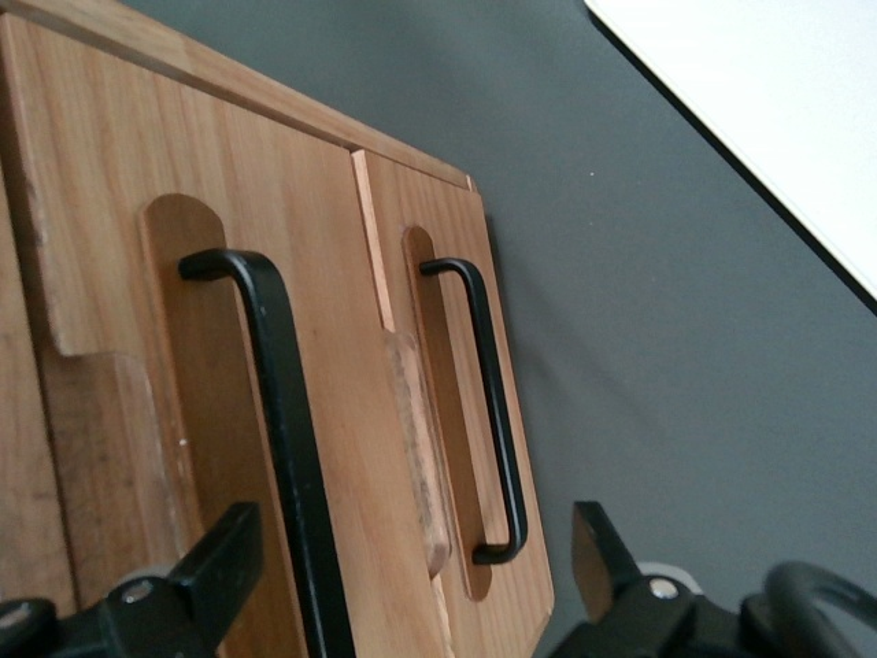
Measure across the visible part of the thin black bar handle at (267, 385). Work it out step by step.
Actual size ≈ 12.2 cm
Endpoints: (222, 250), (351, 632)
Size in pixels = √((351 - 222)² + (632 - 250)²) = 403 px
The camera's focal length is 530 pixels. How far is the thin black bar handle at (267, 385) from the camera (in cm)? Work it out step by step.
Distance from the camera = focal length × actual size / size in pixels = 530 × 12.2 / 403 = 16.0 cm
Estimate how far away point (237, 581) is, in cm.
12.7
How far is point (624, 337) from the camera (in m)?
0.372
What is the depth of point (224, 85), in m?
0.196
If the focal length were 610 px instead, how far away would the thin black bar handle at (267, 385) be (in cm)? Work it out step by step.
Distance from the camera = focal length × actual size / size in pixels = 610 × 12.2 / 403 = 18.5 cm
